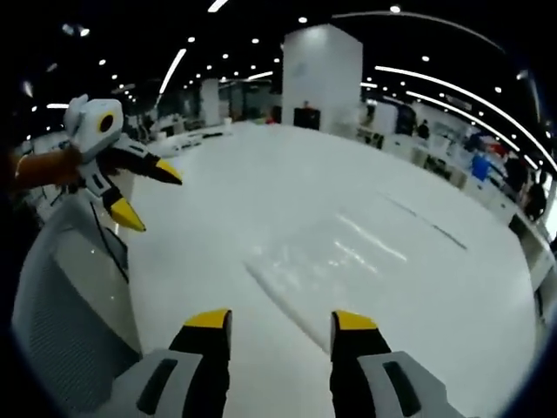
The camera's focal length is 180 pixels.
For this image, determine the depth of point (312, 148). Round it.
31 inches
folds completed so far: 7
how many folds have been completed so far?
7 folds
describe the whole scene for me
a wide fisheye view looks over a big white tabletop with a clear, shiny plastic-looking item lying flat on it. two yellow-tipped gripper fingers poke in at the bottom, and another gripper with yellow tips is on the left. behind that is a large indoor space with a white pillar, desks and bright strip lights on a dark ceiling.
Which is more close to camera, the spot at (335, 252) or point (223, 205)?
The spot at (335, 252)
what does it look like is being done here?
a robot seems to be handling a clear, shiny sheet or bag on a white surface.
What depth would a depth sensor at the camera report for point (276, 104)? Round it.
161 inches
How far back from point (291, 262) is point (192, 192) along the optical axis? Round it.
7 inches
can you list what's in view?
gripper fingers, another gripper, white tabletop, clear shiny plastic-looking item, pillar, ceiling lights
